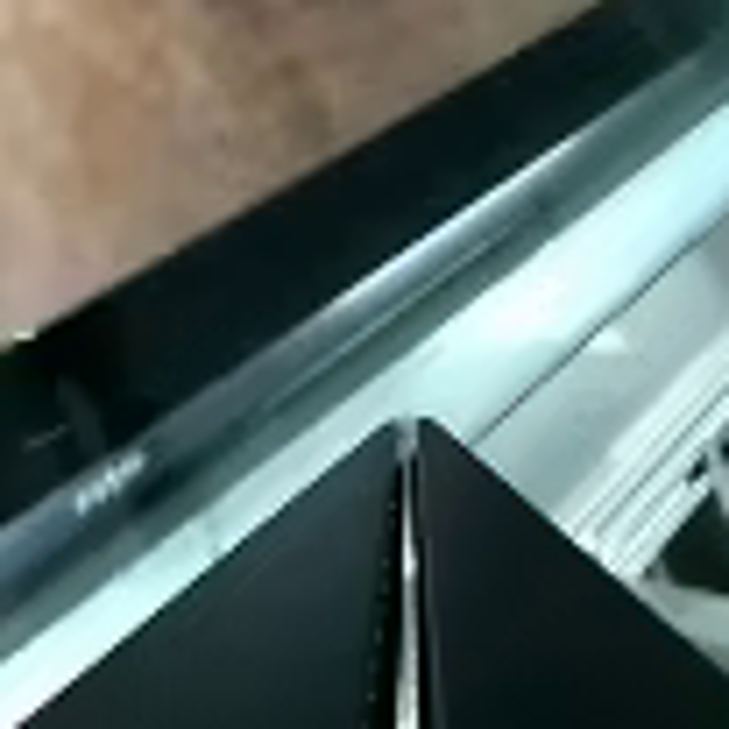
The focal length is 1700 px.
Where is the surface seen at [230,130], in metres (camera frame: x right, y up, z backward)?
(-0.043, 0.075, -0.541)

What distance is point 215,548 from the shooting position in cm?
48.4

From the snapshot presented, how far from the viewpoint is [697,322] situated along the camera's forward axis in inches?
27.41

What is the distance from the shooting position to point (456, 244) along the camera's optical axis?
0.61 metres

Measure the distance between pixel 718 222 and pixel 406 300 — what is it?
196mm

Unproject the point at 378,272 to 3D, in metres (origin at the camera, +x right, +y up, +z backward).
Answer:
(0.005, 0.032, -0.582)

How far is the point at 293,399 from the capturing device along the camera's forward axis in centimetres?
53.4

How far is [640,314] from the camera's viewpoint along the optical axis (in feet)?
2.19

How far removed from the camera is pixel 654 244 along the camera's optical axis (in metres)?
0.68

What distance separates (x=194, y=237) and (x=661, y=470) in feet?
0.69

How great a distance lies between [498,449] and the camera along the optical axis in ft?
1.92

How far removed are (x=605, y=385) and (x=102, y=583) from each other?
24.9 cm

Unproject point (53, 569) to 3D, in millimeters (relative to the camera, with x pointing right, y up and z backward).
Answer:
(-83, -54, -459)

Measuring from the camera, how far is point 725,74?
0.77 meters

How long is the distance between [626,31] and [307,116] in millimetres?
213

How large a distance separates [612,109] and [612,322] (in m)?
0.10

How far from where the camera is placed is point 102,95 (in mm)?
503

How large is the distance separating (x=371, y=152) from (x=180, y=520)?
0.17 metres
